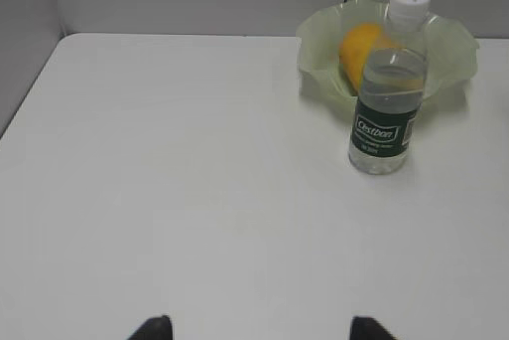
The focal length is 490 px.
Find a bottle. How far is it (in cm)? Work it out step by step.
Pixel: (394, 72)
Opposite edges: (362, 78), (422, 92)
Apparent size = √((422 − 362)² + (92 − 78)²) = 62 px
True size ≈ 5.4 cm
Distance from the camera = focal length × true size / apparent size = 490 × 5.4 / 62 = 42.7 cm
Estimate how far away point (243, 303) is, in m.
0.400
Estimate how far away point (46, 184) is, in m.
0.496
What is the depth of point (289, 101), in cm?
58.6
